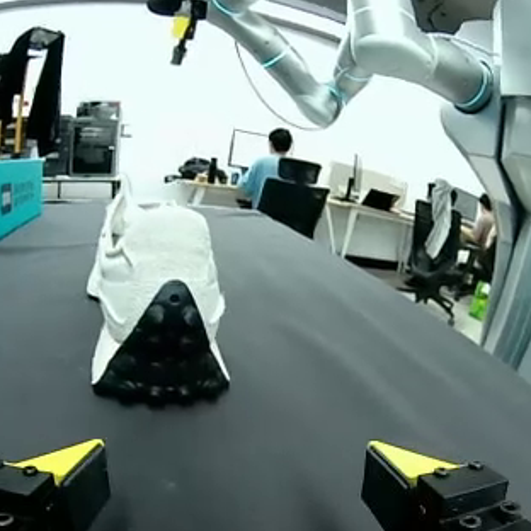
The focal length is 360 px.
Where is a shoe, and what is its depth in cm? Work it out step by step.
Pixel: (157, 354)
Opposite edges: (160, 206), (160, 404)
Size in the image = 404 - 206 = 198 px
Actual size ≈ 12.1 cm
Depth = focal length * actual size / size in the image = 360 * 12.1 / 198 = 22.0 cm
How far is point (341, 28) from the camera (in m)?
2.490
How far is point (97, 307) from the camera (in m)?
0.337
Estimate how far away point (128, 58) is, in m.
2.521
